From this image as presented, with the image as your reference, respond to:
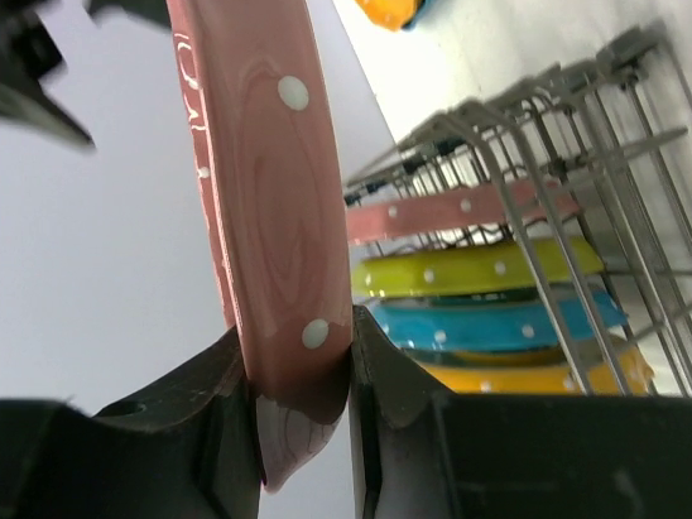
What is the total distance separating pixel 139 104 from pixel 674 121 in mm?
599

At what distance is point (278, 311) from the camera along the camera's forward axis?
103mm

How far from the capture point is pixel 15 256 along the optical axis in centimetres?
60.8

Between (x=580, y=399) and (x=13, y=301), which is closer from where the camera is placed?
(x=580, y=399)

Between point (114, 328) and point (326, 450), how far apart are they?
331 millimetres

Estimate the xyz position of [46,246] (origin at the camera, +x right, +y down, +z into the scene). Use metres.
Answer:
(-0.386, -0.016, 0.617)

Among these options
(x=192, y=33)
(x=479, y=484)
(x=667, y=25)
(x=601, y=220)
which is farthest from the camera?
(x=601, y=220)

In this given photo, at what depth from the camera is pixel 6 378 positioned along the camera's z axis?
602 mm

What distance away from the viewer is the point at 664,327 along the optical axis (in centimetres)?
36.6

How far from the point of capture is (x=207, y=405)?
0.08 m

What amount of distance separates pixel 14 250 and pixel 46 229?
4.6 cm

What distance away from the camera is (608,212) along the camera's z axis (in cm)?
36.6

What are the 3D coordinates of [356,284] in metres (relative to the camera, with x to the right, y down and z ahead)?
(0.008, 0.018, 0.362)

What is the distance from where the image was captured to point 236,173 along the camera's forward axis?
0.09 metres

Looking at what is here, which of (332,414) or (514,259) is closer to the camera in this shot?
(332,414)

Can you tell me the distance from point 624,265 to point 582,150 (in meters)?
0.09

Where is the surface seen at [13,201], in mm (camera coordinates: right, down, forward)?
(-425, -74, 610)

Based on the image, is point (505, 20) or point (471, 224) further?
point (505, 20)

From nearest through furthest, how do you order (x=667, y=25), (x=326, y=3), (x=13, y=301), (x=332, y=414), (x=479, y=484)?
(x=479, y=484), (x=332, y=414), (x=667, y=25), (x=13, y=301), (x=326, y=3)

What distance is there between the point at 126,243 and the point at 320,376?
23.64 inches

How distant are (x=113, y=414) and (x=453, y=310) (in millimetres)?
276

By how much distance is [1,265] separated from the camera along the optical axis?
1.982 ft

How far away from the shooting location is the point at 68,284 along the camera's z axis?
622 mm
